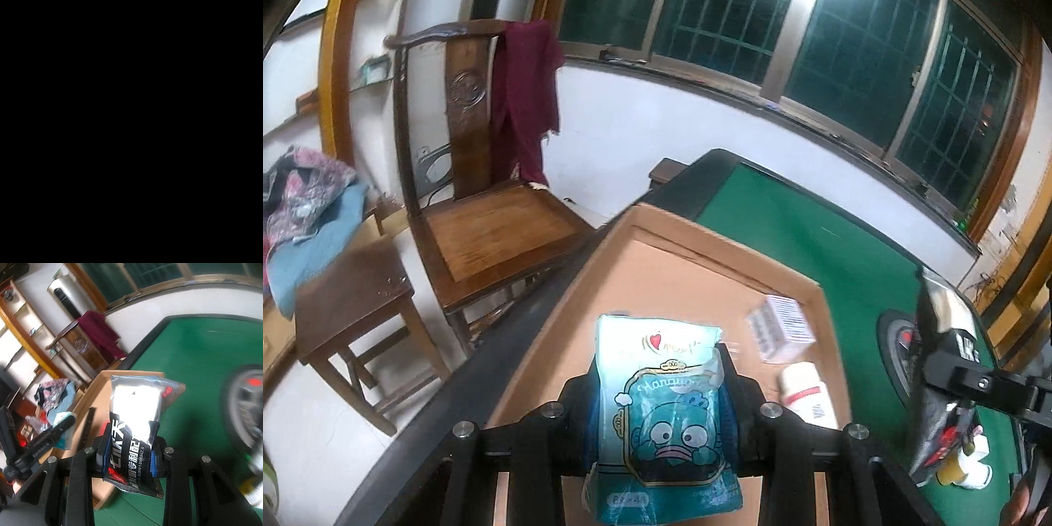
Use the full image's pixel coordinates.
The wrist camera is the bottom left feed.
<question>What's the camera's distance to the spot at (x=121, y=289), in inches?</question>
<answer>44.0 inches</answer>
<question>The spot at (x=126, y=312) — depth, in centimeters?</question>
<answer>127.1 centimeters</answer>
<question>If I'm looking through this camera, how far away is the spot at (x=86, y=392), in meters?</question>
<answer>0.326 meters</answer>
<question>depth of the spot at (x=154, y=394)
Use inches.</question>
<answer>3.7 inches</answer>
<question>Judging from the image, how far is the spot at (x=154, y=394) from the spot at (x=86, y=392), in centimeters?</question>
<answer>27.1 centimeters</answer>
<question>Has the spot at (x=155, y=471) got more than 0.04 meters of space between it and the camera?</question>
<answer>Yes</answer>
